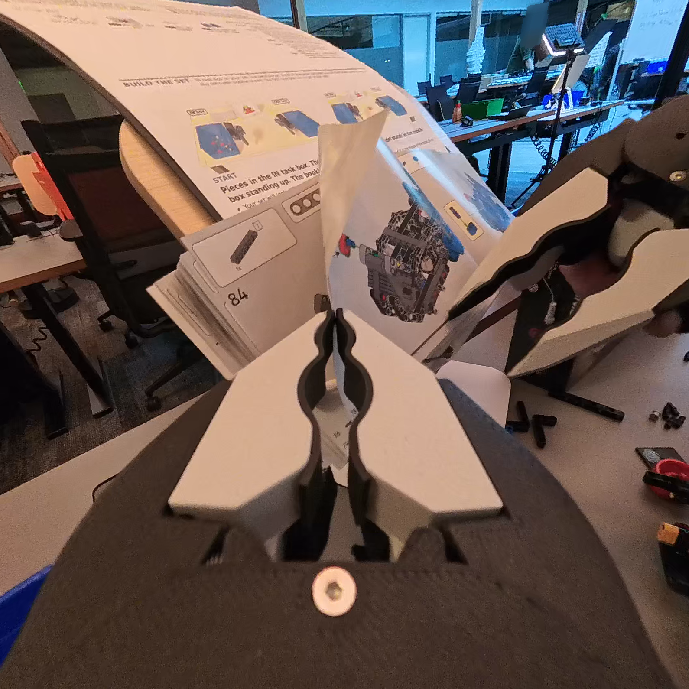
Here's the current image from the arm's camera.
For the spot at (136, 446) versus the spot at (308, 52), closer to the camera is the spot at (308, 52).
For the spot at (244, 662) versus the spot at (660, 156), closer to the camera is the spot at (244, 662).
For the spot at (586, 48) versus the spot at (450, 370), closer to the camera is the spot at (450, 370).
Going straight from the spot at (586, 48) to the spot at (308, 52) covers 353.8 centimetres.
From the lens, the spot at (439, 381) is about 9.4 centimetres away.
